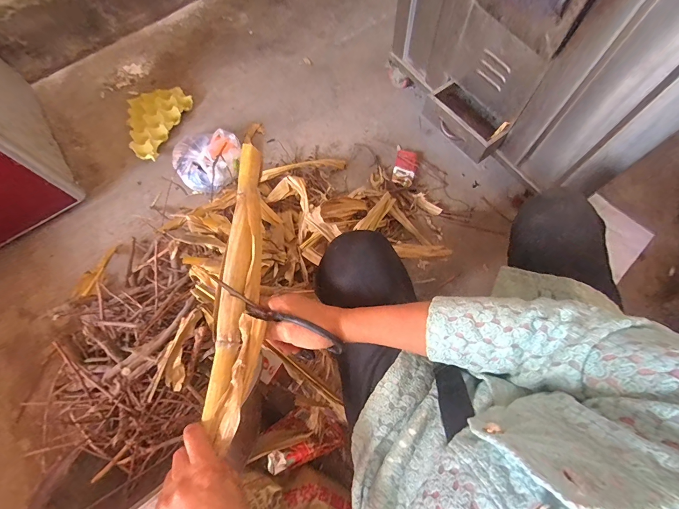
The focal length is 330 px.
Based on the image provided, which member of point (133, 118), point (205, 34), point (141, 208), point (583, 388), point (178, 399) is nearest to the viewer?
point (583, 388)

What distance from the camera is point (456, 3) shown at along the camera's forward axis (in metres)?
0.748

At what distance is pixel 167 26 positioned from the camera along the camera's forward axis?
1.242 meters

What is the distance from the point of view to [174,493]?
11.89 inches

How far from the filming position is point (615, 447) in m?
0.199

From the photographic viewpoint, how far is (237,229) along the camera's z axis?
0.425 meters

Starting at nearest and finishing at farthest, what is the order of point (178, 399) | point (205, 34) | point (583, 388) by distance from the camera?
point (583, 388) → point (178, 399) → point (205, 34)

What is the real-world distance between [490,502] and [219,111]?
46.95 inches

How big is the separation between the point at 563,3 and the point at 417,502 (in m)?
0.768

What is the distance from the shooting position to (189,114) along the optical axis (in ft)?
3.579

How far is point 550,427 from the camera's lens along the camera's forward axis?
242mm

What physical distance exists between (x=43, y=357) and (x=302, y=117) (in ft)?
3.221

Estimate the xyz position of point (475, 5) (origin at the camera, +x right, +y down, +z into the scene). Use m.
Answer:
(0.289, -0.530, 0.707)

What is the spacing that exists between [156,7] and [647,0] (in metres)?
1.446

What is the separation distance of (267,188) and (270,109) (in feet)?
1.021

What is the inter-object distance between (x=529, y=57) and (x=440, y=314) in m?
0.624

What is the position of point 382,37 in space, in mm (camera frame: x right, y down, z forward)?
(161, -807, 1236)

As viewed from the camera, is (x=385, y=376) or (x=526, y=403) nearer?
(x=526, y=403)

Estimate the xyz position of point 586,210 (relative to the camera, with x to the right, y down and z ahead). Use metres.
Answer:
(0.354, -0.063, 0.477)

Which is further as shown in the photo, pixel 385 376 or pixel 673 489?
pixel 385 376

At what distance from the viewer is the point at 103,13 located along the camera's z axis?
1.128 metres

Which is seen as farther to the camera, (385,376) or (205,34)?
(205,34)

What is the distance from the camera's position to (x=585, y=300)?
0.421 metres
